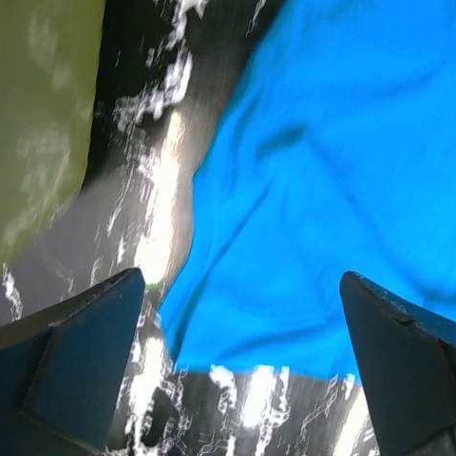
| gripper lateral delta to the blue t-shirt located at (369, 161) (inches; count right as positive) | 3.6 |
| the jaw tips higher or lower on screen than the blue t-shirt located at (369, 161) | lower |
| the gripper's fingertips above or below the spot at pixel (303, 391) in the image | above |
